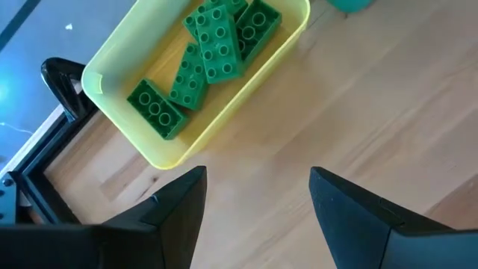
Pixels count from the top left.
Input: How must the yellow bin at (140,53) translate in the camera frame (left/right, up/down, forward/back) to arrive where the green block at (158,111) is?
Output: 1.9 cm to the right, 6.1 cm down, 0.4 cm forward.
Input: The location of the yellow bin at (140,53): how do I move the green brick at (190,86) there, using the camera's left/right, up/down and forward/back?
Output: 5.5 cm to the left, 3.7 cm up, 1.0 cm forward.
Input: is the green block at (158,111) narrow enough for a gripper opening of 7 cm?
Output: Yep.
